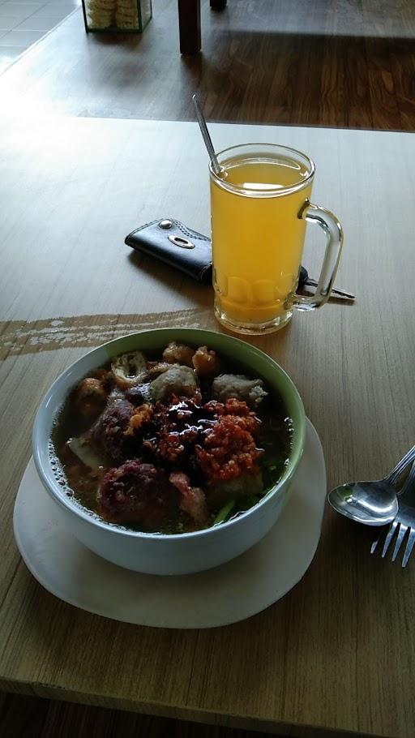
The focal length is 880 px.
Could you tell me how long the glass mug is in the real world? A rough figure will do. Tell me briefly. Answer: Maybe 0.15 m.
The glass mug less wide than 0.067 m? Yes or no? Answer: no
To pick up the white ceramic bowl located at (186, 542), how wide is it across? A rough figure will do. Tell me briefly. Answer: Probably around 0.15 m.
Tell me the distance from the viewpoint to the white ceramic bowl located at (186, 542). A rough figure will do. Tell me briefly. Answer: 0.49 m from the camera.
